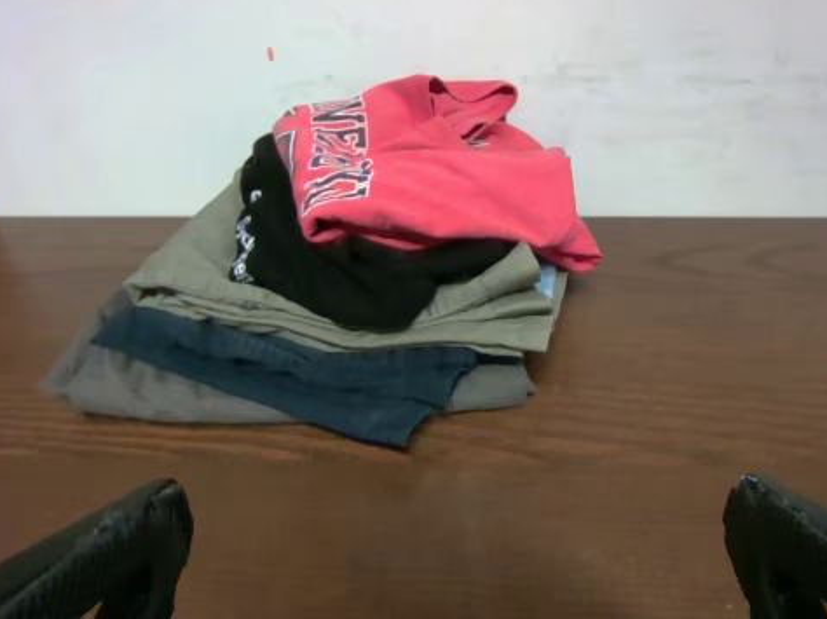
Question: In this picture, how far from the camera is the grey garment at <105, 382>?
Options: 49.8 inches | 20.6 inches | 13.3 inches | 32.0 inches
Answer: 13.3 inches

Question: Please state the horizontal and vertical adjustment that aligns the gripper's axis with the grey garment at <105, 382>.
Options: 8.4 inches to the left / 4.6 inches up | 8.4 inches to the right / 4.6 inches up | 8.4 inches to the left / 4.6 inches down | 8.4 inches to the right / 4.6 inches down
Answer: 8.4 inches to the left / 4.6 inches down

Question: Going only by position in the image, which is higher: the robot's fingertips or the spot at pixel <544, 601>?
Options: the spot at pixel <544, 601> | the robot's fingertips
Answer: the robot's fingertips

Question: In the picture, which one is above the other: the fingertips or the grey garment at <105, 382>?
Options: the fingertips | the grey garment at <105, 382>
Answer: the grey garment at <105, 382>

